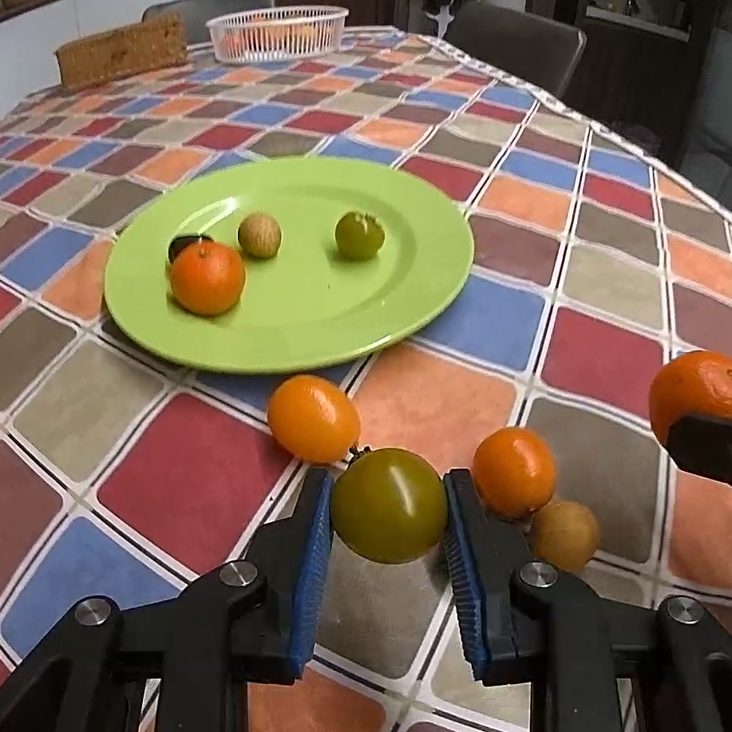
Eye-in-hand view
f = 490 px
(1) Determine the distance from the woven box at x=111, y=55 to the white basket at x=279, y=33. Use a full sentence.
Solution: A string stretched from the woven box at x=111, y=55 to the white basket at x=279, y=33 would measure 324 millimetres.
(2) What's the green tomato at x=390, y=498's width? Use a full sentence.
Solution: Edge to edge, the green tomato at x=390, y=498 spans 27 millimetres.
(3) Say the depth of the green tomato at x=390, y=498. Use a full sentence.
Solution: The z-distance from the camera to the green tomato at x=390, y=498 is 106 millimetres.
